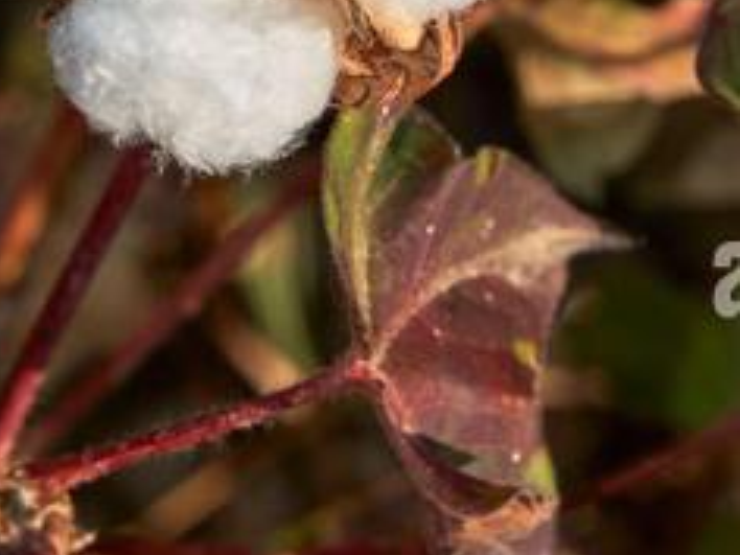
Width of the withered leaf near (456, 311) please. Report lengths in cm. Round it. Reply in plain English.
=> Edge to edge, the withered leaf near (456, 311) spans 4 cm.
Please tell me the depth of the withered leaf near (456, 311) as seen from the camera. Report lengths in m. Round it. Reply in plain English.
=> Along the camera's viewing axis, the withered leaf near (456, 311) is 0.51 m out.
